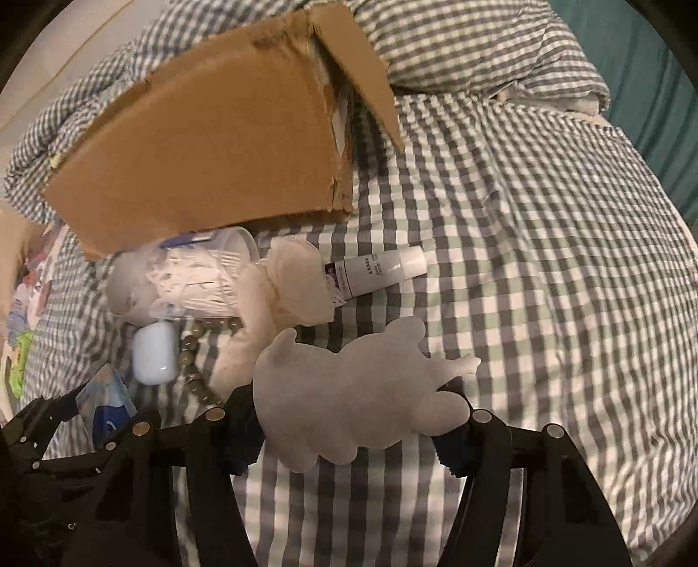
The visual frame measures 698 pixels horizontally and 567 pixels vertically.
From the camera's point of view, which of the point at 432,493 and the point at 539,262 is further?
the point at 539,262

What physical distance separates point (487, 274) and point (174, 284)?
20.8 centimetres

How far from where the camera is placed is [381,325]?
153mm

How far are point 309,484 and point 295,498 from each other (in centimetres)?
1.3

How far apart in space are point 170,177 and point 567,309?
0.275m

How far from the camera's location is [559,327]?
0.133 meters

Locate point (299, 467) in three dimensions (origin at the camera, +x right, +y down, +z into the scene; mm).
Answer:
(-18, 67, 86)

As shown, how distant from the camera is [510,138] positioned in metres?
0.211

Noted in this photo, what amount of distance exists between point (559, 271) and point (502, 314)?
6.4cm

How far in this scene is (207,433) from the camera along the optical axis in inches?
2.50

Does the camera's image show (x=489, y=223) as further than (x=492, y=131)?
No

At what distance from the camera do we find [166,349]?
160 mm

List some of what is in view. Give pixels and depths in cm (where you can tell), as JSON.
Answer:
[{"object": "white tube", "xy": [375, 271], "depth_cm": 16.6}, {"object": "crumpled cloth", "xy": [279, 296]}]

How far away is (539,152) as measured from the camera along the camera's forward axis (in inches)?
7.80

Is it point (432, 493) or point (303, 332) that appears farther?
point (303, 332)

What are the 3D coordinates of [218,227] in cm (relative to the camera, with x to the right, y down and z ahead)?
(-9.3, -4.7, 17.4)

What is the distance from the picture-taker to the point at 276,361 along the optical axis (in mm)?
94

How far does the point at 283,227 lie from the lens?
0.196 m
